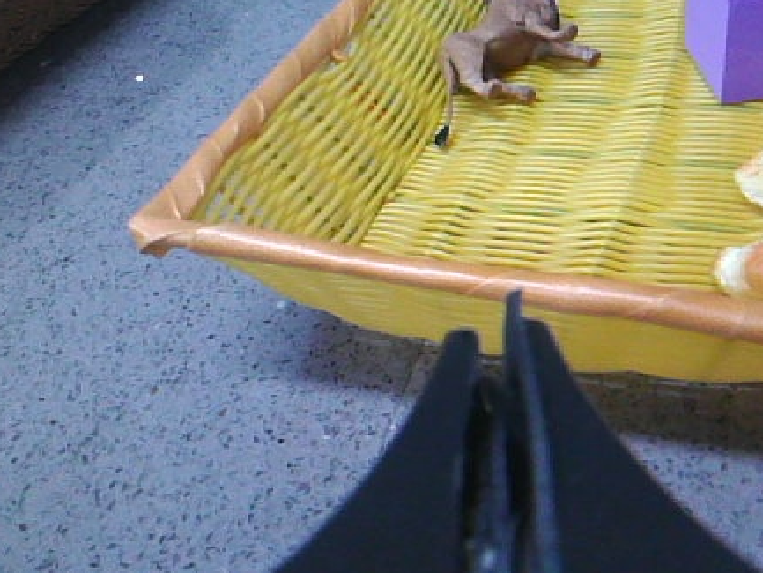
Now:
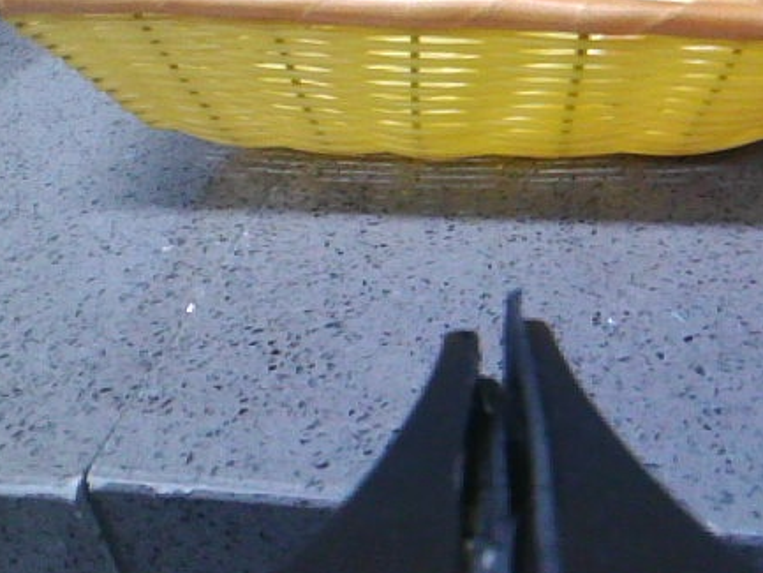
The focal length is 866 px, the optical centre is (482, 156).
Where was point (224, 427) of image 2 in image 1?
out of view
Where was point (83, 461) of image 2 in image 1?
out of view
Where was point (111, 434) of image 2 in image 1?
out of view
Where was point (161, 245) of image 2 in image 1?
[317, 435]
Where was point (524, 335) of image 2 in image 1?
on the gripper
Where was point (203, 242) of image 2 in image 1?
[355, 434]
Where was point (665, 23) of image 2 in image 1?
out of view
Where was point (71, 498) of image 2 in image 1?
out of view
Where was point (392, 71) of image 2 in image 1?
hidden
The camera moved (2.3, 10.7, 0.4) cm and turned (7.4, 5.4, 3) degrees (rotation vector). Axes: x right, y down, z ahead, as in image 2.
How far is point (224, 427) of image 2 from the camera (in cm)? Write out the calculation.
Same point in image 1: out of view, so can't triangulate
Estimated depth ≈ 20.5 cm
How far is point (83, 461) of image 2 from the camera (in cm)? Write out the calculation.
Same point in image 1: out of view, so can't triangulate
Estimated depth ≈ 19.9 cm
